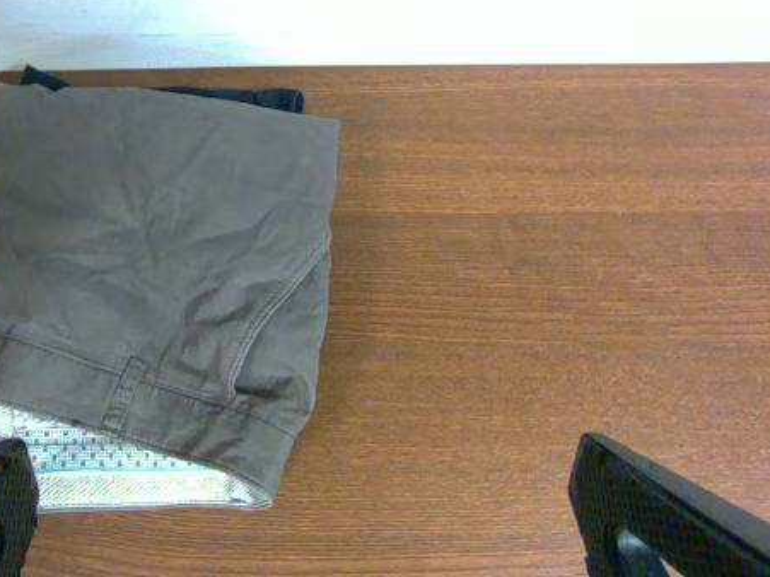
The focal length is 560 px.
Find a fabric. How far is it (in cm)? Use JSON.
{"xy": [106, 289], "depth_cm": 34.5}
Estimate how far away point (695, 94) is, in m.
0.475
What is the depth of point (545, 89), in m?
0.482
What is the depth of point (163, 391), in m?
0.331
